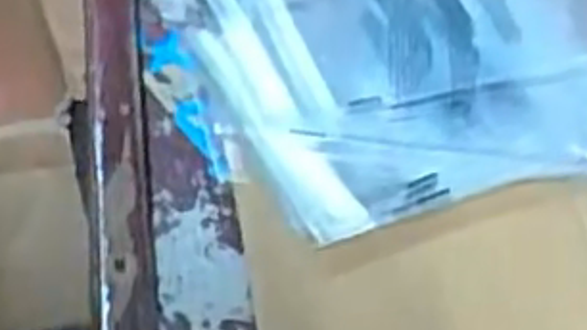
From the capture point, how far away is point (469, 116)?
46.9 cm

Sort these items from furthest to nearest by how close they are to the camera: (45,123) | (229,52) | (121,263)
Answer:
1. (45,123)
2. (229,52)
3. (121,263)

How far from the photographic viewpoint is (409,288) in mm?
418

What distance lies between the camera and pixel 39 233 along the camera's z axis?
2.243ft

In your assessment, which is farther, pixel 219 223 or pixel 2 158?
pixel 2 158

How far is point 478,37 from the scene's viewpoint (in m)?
0.504

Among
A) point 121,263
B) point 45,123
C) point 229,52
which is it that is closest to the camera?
point 121,263

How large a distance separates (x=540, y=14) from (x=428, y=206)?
13.5cm

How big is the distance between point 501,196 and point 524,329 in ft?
0.201

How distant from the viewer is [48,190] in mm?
679

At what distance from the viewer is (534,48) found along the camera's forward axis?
50.3cm

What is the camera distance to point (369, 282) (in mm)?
417

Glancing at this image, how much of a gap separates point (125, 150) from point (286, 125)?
66 mm

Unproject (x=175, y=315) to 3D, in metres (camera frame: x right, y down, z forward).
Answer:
(-0.043, 0.056, 0.408)

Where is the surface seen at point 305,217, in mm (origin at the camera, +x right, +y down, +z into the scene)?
(5, 21, 429)

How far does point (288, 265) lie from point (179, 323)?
0.152 feet

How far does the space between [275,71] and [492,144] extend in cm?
9.8

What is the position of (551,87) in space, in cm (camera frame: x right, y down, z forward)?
(11.5, -3.5, 48.7)

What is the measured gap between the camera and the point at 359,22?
513mm

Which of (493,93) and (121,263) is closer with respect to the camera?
(121,263)

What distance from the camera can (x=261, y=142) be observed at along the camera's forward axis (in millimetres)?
453

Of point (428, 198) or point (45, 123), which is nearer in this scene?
point (428, 198)
